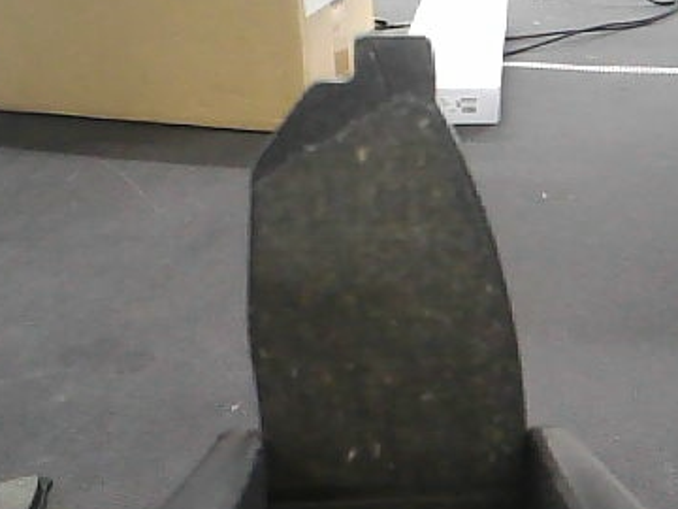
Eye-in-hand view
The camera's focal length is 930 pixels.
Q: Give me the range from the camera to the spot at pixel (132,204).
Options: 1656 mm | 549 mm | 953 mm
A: 953 mm
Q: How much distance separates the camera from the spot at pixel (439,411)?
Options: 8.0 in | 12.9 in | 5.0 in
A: 5.0 in
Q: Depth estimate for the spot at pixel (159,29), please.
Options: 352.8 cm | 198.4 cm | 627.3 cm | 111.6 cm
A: 111.6 cm
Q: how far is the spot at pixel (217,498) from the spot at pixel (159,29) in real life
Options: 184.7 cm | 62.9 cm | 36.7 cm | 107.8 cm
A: 107.8 cm
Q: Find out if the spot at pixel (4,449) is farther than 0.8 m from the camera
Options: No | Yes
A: No
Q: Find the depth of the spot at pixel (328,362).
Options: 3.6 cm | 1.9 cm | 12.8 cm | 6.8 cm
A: 12.8 cm
